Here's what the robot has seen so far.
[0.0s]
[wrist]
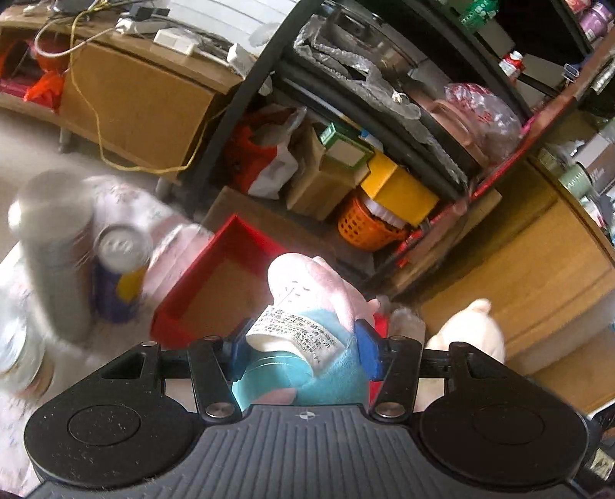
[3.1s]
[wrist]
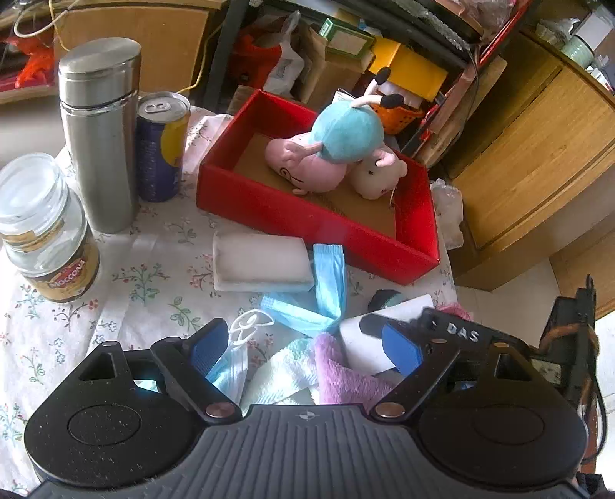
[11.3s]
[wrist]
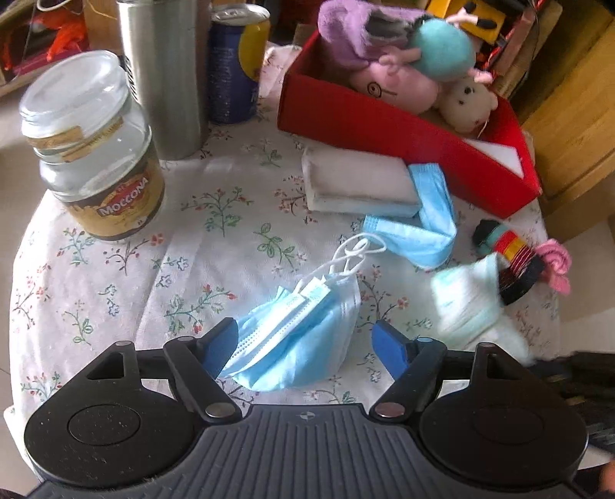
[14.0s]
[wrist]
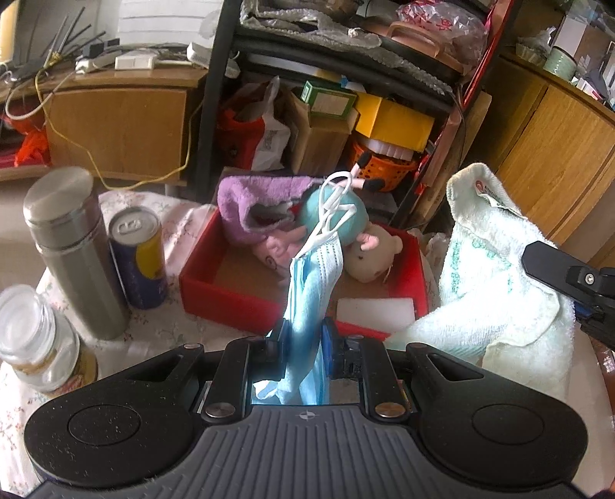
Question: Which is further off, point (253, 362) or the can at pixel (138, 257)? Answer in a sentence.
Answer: The can at pixel (138, 257) is the more distant one.

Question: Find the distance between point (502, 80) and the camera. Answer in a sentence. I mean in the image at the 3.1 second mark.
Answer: Point (502, 80) sits about 64.2 centimetres away.

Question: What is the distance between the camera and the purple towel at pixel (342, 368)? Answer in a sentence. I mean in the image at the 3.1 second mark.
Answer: The depth is 22.6 centimetres.

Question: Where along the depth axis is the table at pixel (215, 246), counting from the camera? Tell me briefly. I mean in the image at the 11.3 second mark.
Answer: Estimated at 20.6 centimetres.

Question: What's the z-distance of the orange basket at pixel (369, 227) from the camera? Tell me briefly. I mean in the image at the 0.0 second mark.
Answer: About 82.3 centimetres from the camera.

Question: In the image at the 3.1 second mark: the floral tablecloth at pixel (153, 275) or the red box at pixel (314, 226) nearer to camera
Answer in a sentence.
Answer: The nearer one is the floral tablecloth.

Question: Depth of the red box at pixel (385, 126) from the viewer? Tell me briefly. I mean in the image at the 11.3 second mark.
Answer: Roughly 22.8 centimetres from the viewpoint.

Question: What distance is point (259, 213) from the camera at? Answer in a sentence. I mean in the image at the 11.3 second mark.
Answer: It's 22.4 centimetres away.

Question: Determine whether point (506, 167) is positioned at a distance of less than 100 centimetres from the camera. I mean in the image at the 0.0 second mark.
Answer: yes

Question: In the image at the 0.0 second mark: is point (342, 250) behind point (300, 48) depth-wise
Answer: yes

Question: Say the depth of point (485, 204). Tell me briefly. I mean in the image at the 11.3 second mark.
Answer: Somewhere near 27.4 centimetres.

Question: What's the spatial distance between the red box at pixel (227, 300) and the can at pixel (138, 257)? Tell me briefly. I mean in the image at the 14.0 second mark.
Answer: Somewhere around 9.6 centimetres.

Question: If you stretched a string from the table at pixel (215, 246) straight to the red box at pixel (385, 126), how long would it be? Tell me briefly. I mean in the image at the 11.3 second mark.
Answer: Approximately 17.4 centimetres.

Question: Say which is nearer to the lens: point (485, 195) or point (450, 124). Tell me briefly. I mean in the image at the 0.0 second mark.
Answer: Point (450, 124), I think.

